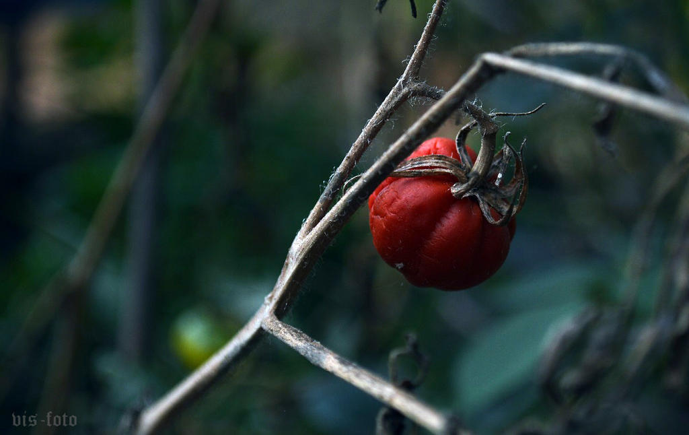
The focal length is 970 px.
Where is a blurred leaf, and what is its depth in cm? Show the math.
Location: (504, 356)
Edges: (455, 400), (581, 302)
Size in the image = sqrt((581 - 455)**2 + (400 - 302)**2) = 160 px
Physical size ~ 9.0 cm
Depth = focal length * physical size / size in the image = 970 * 9.0 / 160 = 54.6 cm
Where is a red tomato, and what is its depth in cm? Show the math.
Location: (436, 228)
Edges: (385, 180), (487, 278)
Size in the image = sqrt((487 - 385)**2 + (278 - 180)**2) = 141 px
Physical size ~ 4.3 cm
Depth = focal length * physical size / size in the image = 970 * 4.3 / 141 = 29.6 cm
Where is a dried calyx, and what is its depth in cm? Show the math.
Location: (482, 170)
Edges: (406, 160), (527, 189)
Size in the image = sqrt((527 - 406)**2 + (189 - 160)**2) = 124 px
Physical size ~ 3.8 cm
Depth = focal length * physical size / size in the image = 970 * 3.8 / 124 = 29.7 cm
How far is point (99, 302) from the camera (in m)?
0.719
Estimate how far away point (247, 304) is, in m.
0.611
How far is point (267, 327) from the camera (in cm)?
29.6
